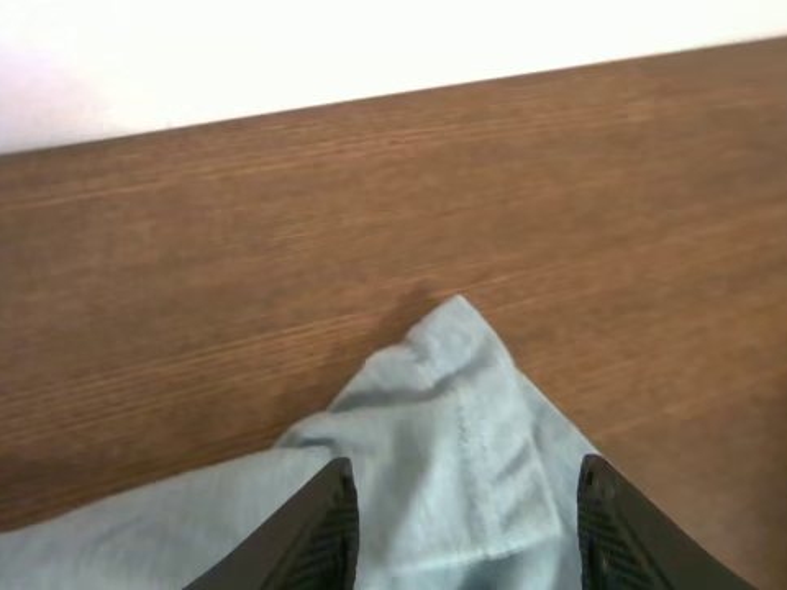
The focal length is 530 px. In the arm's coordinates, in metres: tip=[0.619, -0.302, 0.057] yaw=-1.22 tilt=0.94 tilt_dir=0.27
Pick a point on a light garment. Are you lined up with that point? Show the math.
Light garment: pixel (461, 444)
Spot straight below the gripper: (451, 508)
Offset right in the image ≈ 0.002 m
Offset up in the image ≈ 0.015 m
Image right, in the arm's axes = (cos(yaw), sin(yaw)) = (cos(-1.22), sin(-1.22)) = (0.344, -0.939)
Image up, in the arm's axes = (-sin(yaw), cos(yaw)) = (0.939, 0.344)
Move = offset right * image right + offset up * image up = 0.002 * (0.344, -0.939) + 0.015 * (0.939, 0.344) = (0.015, 0.003) m
New position = tip + move = (0.619, -0.302) + (0.015, 0.003) = (0.634, -0.299) m
Length of the move = sqrt(0.015^2 + 0.003^2) = 0.015 m
Lined up (within 0.02 m)? 0.015 < 0.02, so yes
